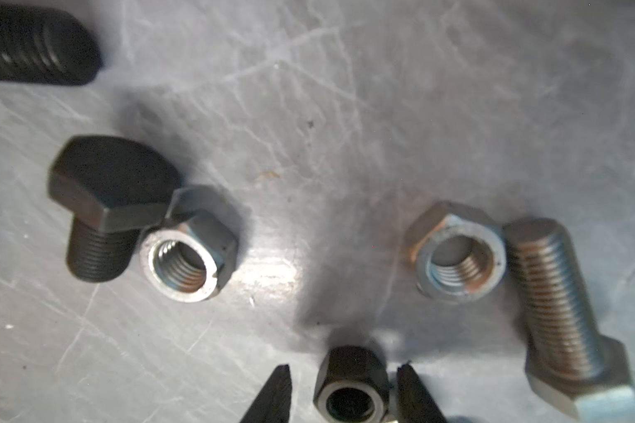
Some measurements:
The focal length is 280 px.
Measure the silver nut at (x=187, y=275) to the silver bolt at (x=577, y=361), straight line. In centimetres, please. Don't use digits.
twelve centimetres
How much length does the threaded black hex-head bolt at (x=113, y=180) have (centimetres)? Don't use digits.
three centimetres
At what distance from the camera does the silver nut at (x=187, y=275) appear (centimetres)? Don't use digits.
nine centimetres
